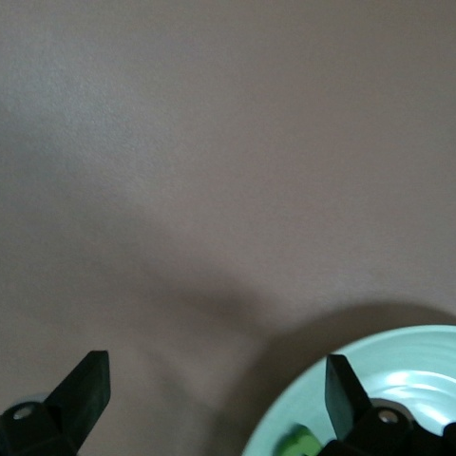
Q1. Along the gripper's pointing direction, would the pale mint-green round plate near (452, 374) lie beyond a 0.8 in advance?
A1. Yes

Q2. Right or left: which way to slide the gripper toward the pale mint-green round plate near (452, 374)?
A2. Right

